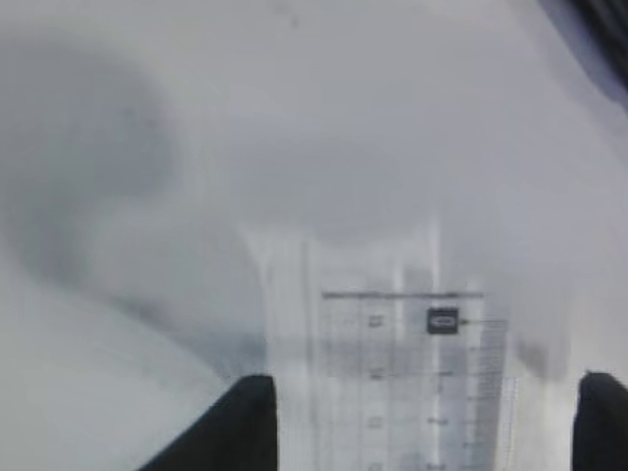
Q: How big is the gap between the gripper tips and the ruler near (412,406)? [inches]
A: ~0.6 inches.
